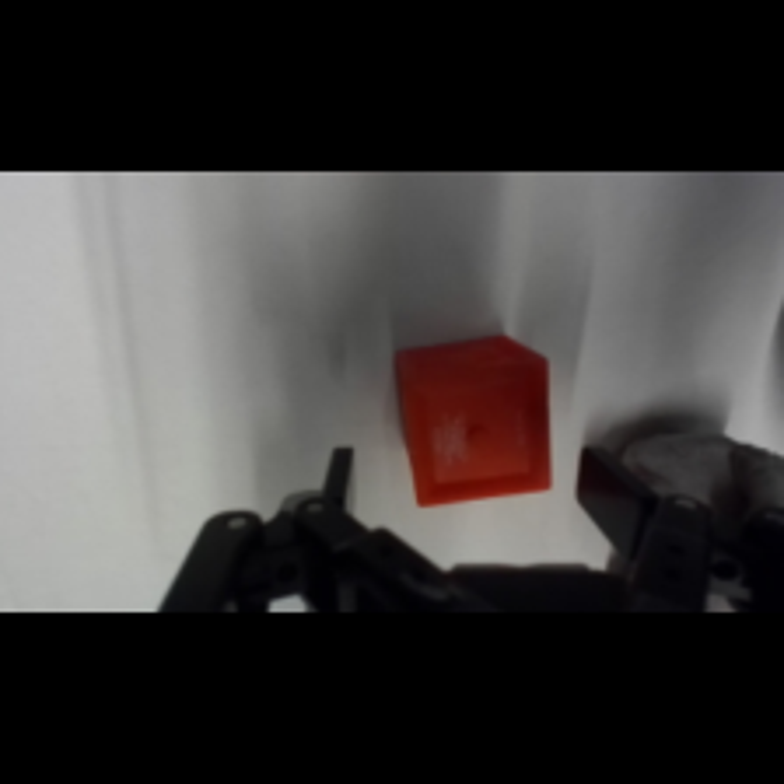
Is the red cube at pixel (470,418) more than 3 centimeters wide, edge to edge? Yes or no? Yes
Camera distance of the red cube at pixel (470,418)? 15.9 centimeters
